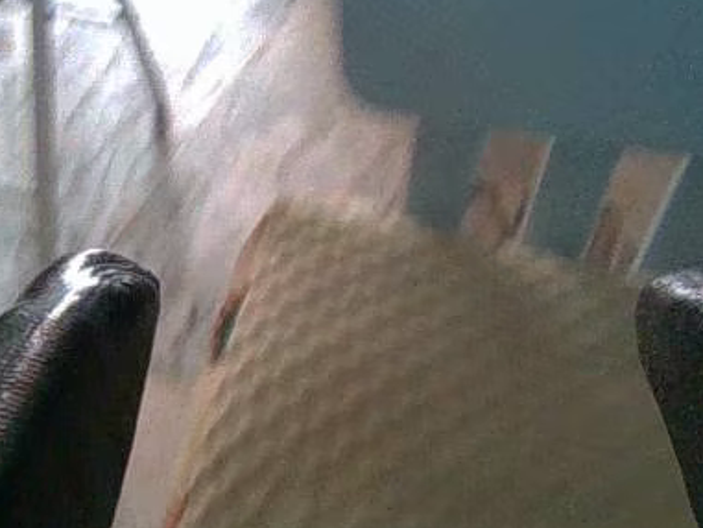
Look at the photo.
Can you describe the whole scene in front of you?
A tan, bumpy-textured object fills the lower middle of my view, between two dark, shiny gripper fingers. Behind it are a few brownish slat-like strips against a plain blue-grey area, and a bright, pale, streaky surface is at the upper left. The picture is rather blurry.
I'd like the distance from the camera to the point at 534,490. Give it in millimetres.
395
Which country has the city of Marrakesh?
Morocco
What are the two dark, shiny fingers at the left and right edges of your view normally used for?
Gripping and holding objects
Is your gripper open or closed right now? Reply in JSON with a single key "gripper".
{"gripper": "open"}
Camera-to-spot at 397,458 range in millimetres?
398
